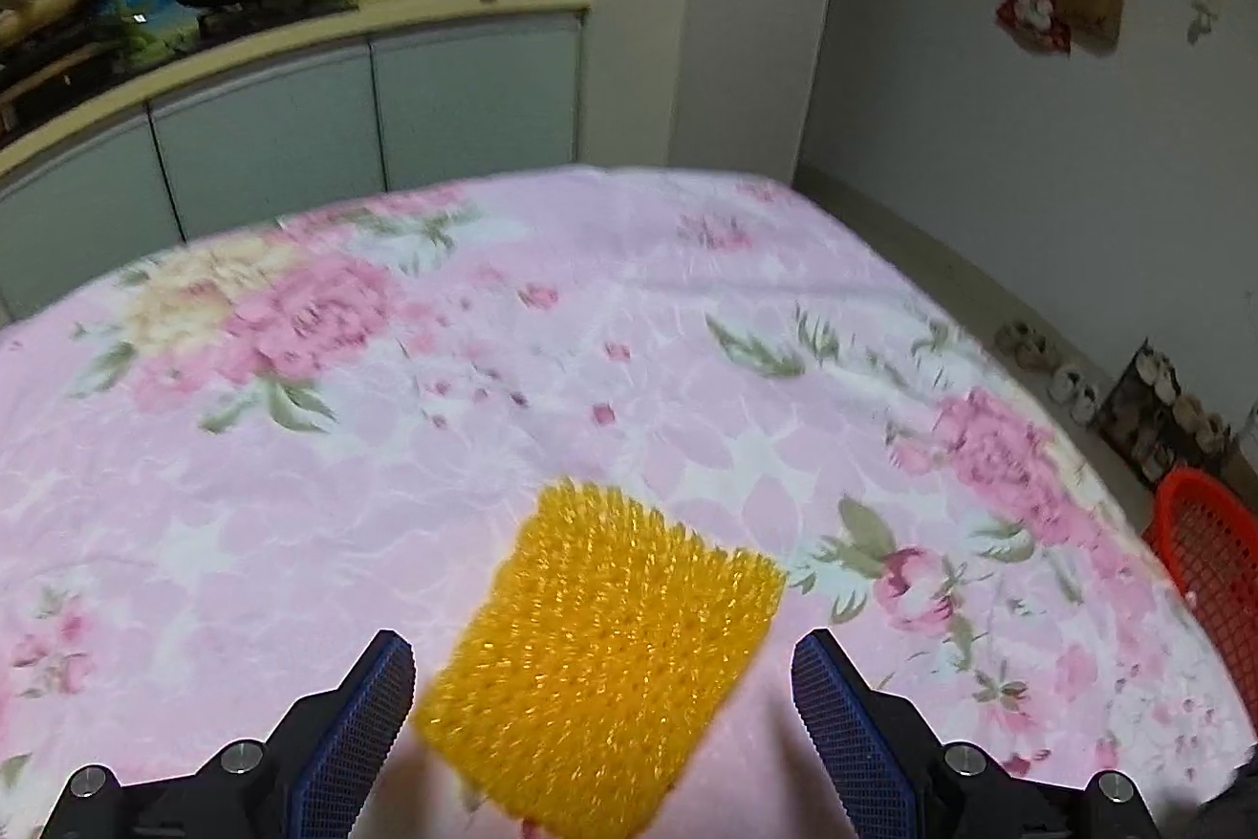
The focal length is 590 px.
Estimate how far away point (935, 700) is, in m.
0.138
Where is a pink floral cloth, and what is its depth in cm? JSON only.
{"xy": [145, 524], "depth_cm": 15.6}
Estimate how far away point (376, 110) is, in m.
0.768
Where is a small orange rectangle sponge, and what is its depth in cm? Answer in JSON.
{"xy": [575, 697], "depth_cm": 12.2}
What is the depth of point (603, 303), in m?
0.237
